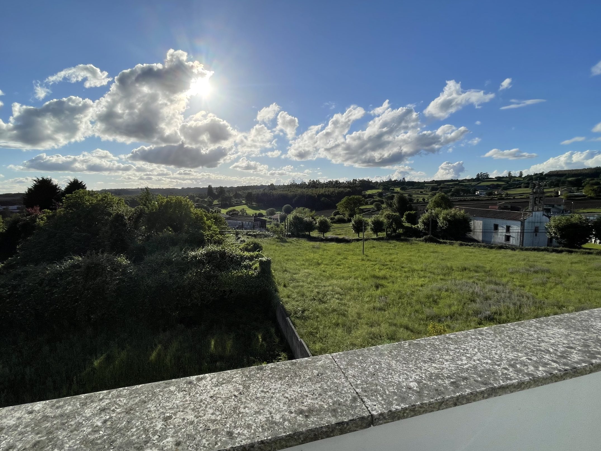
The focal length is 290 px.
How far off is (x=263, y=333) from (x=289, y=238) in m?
20.3

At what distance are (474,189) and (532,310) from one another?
63033 millimetres

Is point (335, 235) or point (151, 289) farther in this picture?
point (335, 235)

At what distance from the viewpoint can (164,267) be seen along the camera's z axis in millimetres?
7554

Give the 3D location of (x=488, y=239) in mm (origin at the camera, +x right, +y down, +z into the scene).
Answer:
(17374, 1288, 27011)

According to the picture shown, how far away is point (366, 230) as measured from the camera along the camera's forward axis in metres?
32.1

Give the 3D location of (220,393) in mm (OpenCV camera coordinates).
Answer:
(-267, 552, 953)

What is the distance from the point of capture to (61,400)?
92cm

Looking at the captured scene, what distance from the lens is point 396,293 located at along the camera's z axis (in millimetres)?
8779

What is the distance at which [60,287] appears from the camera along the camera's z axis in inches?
261

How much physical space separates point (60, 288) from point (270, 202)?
70155 millimetres

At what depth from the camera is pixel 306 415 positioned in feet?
2.72

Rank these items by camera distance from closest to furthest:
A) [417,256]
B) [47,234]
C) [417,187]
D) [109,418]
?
[109,418]
[47,234]
[417,256]
[417,187]

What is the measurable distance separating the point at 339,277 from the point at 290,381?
10.5 metres

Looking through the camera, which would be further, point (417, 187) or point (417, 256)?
point (417, 187)

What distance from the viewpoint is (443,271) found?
12.3 metres

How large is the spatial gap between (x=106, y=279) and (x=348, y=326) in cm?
586

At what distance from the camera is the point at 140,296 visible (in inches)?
272

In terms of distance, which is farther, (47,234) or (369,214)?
(369,214)

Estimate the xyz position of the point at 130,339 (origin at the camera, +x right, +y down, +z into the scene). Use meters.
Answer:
(-3.74, 2.50, 6.28)

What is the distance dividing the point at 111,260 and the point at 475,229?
3015cm

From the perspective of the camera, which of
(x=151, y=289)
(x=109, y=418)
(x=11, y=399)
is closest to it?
(x=109, y=418)

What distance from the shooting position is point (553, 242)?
73.2ft
